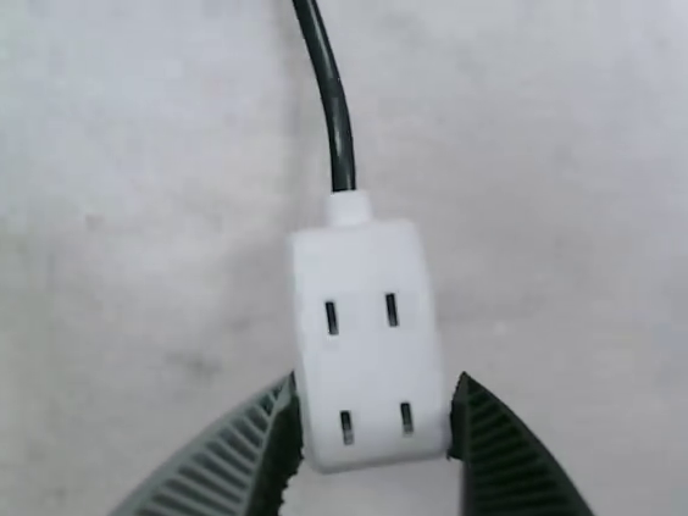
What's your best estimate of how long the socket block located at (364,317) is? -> Approx. 4.7 cm.
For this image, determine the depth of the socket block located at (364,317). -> Approx. 10.7 cm.
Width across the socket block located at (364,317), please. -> Approx. 2.7 cm.
